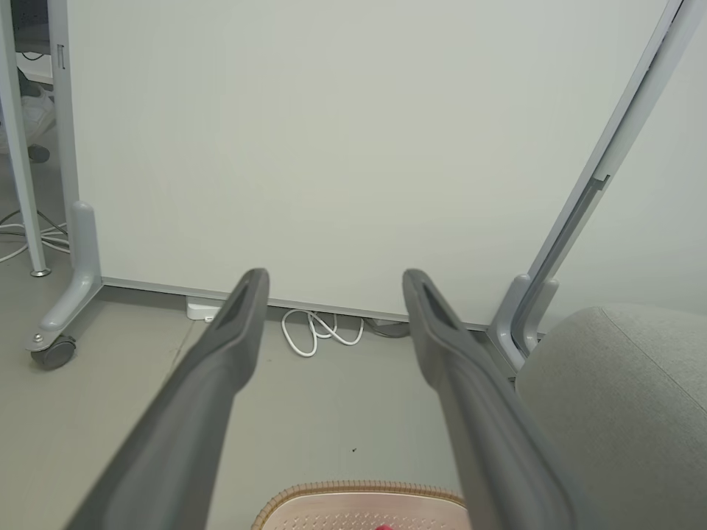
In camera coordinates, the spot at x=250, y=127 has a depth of 62.4 centimeters.
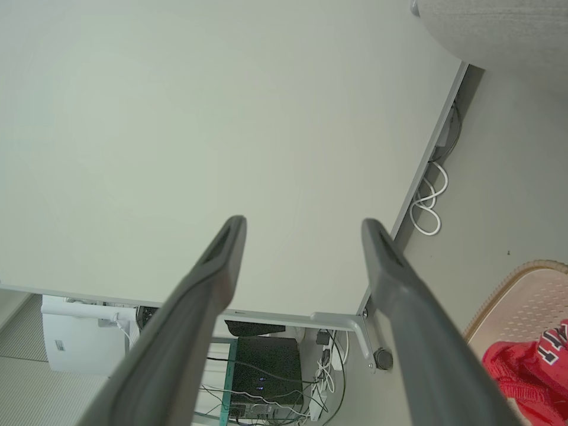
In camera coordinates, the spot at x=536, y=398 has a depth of 29.0 centimeters.
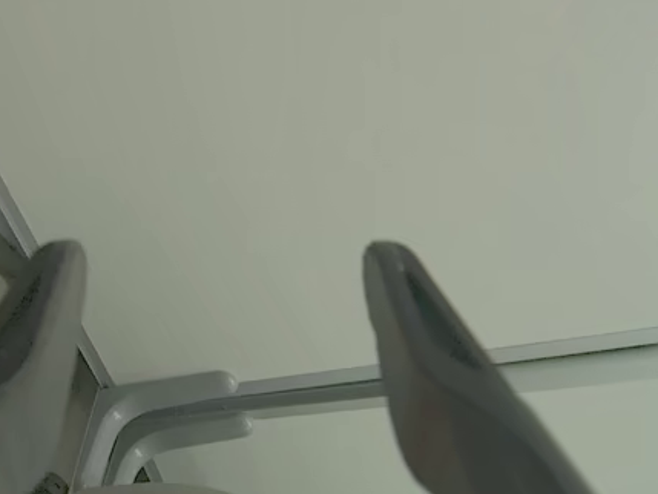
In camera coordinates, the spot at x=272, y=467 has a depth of 106.3 centimeters.
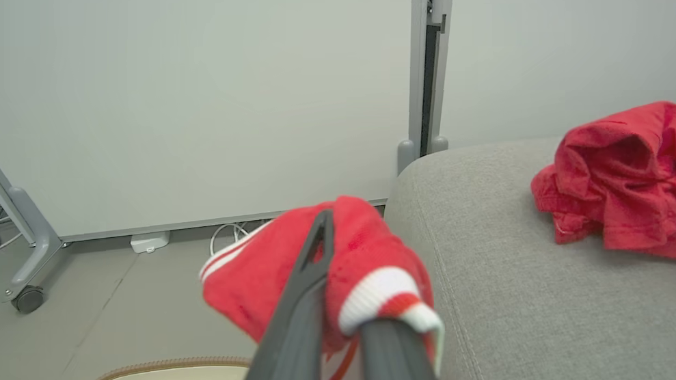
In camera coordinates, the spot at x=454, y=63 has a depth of 69.7 centimeters.
